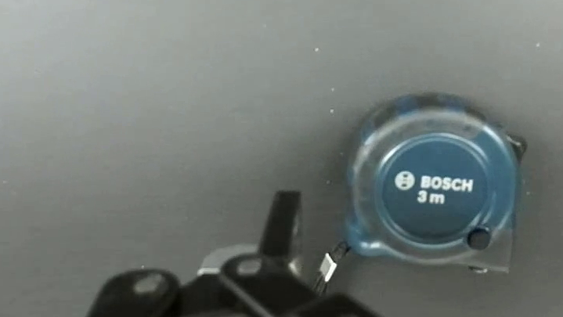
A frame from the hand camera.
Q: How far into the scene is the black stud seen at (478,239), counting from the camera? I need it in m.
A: 0.192 m
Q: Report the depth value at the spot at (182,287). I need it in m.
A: 0.118 m
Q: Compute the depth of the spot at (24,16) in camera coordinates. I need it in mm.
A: 231 mm
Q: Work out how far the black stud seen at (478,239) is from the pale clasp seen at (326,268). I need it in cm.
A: 6.1 cm
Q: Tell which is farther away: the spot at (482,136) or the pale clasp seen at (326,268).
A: the pale clasp seen at (326,268)
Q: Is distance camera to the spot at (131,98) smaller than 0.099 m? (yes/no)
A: no
